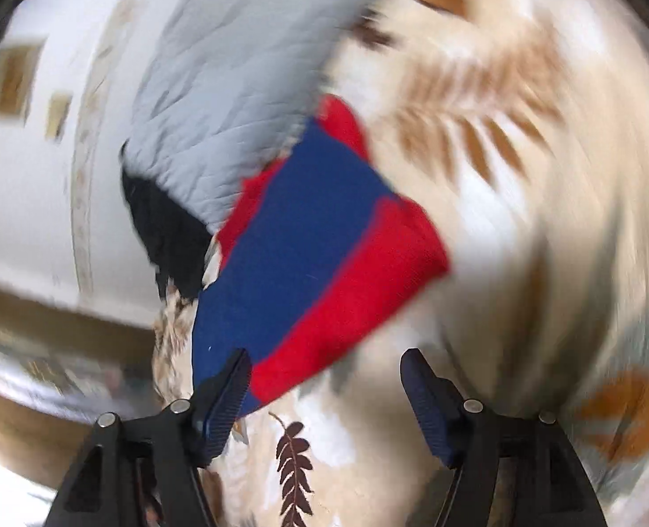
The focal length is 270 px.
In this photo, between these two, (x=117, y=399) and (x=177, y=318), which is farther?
(x=117, y=399)

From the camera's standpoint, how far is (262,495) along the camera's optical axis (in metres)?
0.200

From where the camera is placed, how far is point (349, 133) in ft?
0.712

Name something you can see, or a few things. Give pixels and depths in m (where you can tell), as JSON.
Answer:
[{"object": "garment", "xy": [318, 249], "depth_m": 0.210}, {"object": "white wall", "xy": [24, 178]}]

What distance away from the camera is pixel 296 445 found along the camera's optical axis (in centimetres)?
18.7

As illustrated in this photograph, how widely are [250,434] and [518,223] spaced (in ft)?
1.028

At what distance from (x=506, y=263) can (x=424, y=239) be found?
4.8cm

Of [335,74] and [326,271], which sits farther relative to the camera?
[335,74]

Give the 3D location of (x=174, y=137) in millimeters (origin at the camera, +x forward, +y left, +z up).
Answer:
(372, 249, 213)

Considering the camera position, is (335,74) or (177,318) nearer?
(335,74)

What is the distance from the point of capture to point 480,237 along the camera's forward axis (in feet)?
0.391

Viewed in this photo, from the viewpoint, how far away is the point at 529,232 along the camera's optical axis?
0.096m

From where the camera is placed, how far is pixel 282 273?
0.246 meters

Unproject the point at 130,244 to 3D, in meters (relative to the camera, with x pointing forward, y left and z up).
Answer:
(0.969, 0.844, 0.094)

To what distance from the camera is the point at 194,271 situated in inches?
23.84

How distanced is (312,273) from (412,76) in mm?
186

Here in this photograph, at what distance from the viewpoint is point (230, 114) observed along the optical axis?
32.2 centimetres

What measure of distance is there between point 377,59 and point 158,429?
1.044ft
